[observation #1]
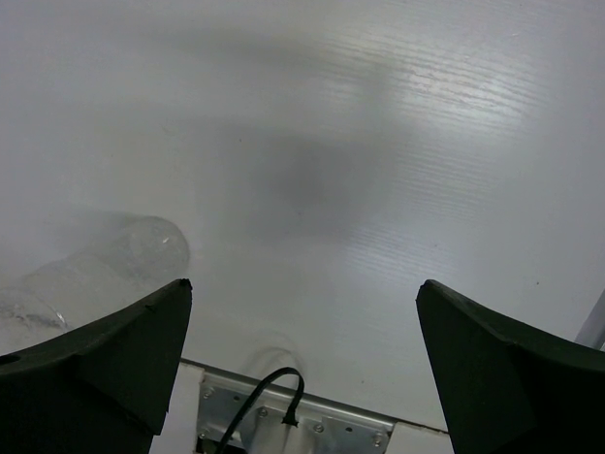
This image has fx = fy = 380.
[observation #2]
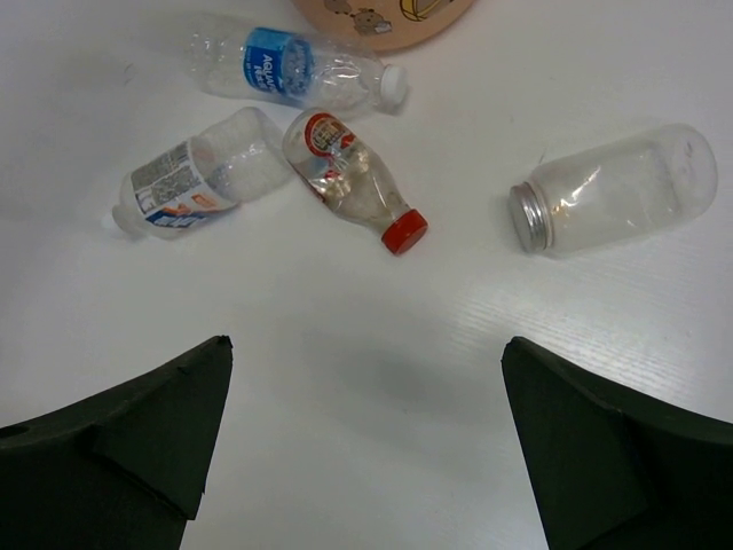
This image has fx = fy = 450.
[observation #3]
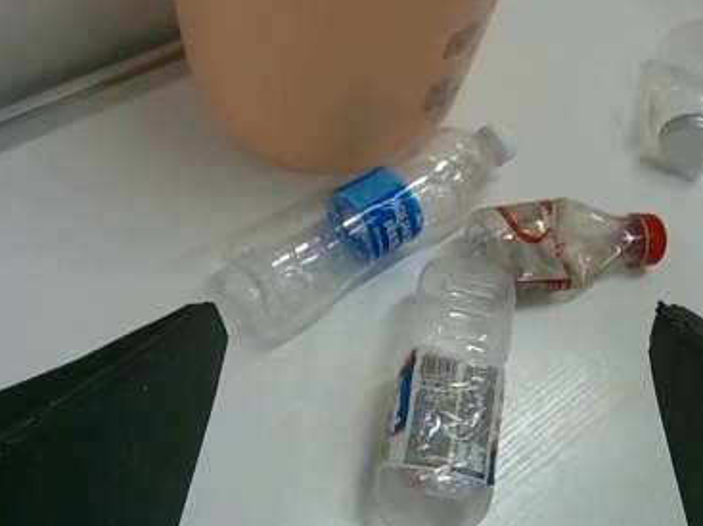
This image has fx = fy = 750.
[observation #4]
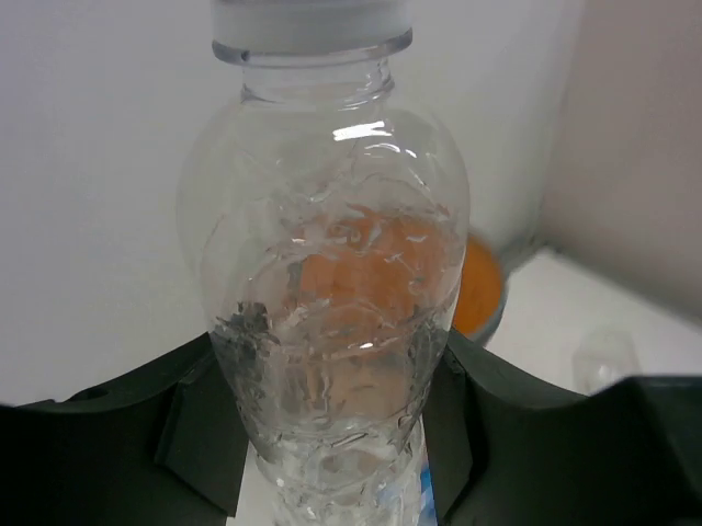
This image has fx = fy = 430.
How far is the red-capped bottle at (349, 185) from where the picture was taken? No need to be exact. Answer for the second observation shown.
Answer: 391 mm
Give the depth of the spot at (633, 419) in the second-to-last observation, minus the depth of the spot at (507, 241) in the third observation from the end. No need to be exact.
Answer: 112 mm
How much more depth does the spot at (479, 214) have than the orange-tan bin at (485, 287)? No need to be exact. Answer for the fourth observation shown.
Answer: 299 mm
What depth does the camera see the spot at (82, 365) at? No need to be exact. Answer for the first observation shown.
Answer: 78 mm
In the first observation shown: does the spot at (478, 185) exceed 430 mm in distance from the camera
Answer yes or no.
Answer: no
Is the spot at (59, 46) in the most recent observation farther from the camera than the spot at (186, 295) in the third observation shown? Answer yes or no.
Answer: no
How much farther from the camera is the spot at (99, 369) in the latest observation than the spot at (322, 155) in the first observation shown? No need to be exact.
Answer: 138 mm
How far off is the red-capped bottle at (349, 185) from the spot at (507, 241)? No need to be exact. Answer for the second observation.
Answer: 144 mm
